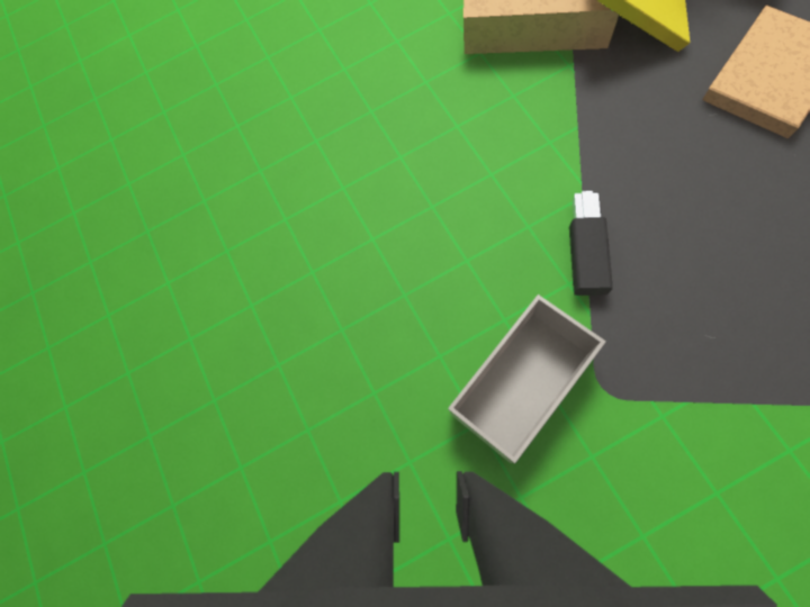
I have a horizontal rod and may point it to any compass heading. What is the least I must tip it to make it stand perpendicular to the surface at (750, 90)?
About 90 degrees

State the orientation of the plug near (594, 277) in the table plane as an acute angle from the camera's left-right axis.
About 88 degrees

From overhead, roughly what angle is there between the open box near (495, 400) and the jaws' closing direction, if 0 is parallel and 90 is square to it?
About 50 degrees

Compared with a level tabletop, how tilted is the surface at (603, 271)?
About 3 degrees

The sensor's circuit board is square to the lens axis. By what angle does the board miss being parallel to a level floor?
About 19 degrees

